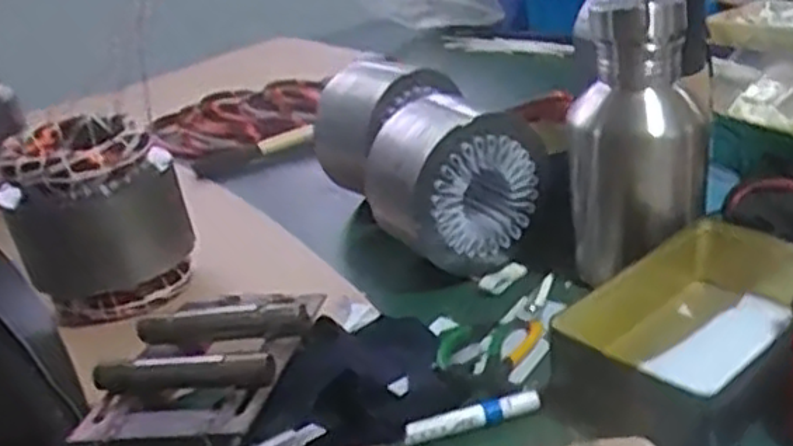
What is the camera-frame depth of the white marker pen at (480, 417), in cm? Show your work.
Edge pixels: (404, 436), (540, 399)
Real span parallel to the image plane ≈ 10.1 cm
Apparent span = √((540 - 404)² + (436 - 399)²) = 141 px
Focal length ≈ 870 px
Depth = focal length × real span / apparent span = 870 × 10.1 / 141 = 62.3 cm
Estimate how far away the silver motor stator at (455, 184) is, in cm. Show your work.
Edge pixels: (364, 184), (545, 184)
Real span parallel to the image plane ≈ 17.8 cm
Apparent span = 545 - 364 = 181 px
Depth = focal length × real span / apparent span = 870 × 17.8 / 181 = 85.6 cm
